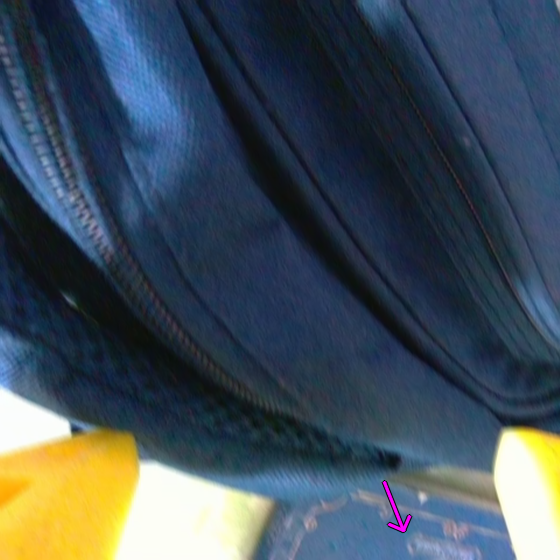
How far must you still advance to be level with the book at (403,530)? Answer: Estimated 3.3 cm.
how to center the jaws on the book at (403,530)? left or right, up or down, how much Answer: Move 3.2 cm to the right and 8.9 cm down.
